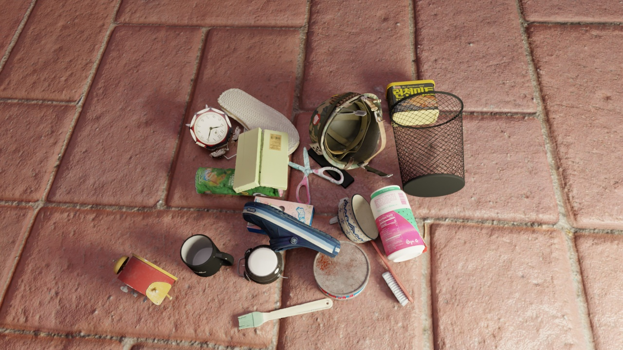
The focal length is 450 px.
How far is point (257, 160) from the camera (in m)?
1.089
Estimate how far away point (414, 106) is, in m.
1.187
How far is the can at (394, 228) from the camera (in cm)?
104.7
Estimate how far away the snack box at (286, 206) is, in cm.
110.9
